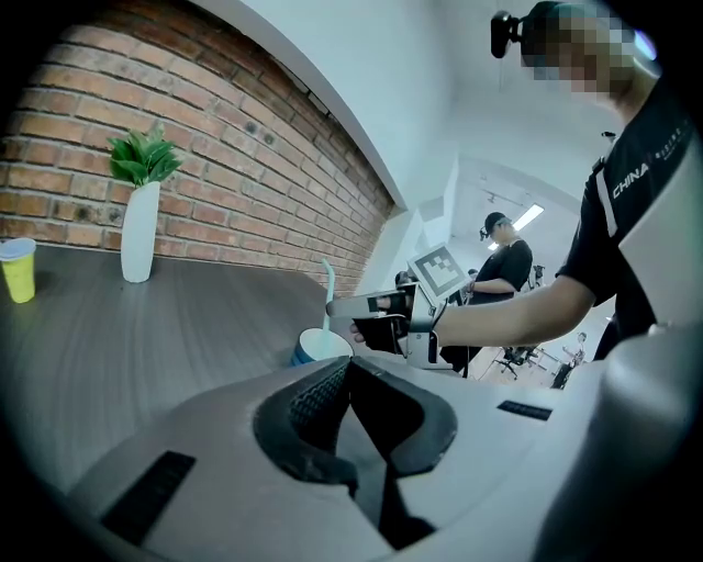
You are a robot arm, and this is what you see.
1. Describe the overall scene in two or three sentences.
A fisheye view looks past a dark gripper toward a grey tabletop beside a brick wall, with a white vase of green leaves and a couple of cups on it. On the right, a person in a black shirt with head-mounted gear reaches in with a device on their hand that carries a square black-and-white marker. Another person in dark clothes and a cap stands further back in a bright white room.
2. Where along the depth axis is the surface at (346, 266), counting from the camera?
44.7 in.
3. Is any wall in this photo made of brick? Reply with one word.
Yes
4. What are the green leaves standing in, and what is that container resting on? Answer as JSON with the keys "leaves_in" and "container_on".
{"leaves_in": "white vase", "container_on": "grey table"}
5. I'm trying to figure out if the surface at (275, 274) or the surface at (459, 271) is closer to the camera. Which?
The surface at (459, 271).
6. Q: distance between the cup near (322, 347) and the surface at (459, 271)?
7.9 in.
